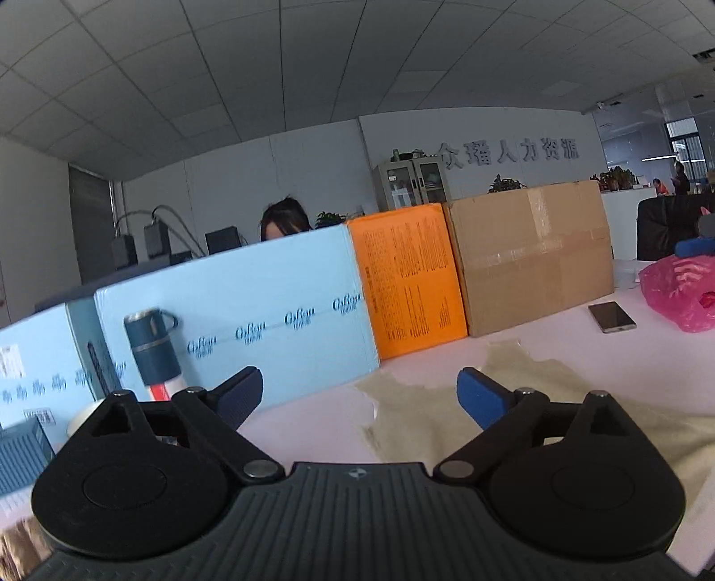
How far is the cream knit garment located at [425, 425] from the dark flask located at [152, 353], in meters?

~0.383 m

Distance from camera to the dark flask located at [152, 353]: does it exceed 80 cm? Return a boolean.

False

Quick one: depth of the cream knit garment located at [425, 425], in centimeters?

~38.0 cm

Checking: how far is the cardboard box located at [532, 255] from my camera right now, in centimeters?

~63.4 cm

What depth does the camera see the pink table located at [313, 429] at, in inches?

~17.8 in

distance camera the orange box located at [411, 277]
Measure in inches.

~26.2 in

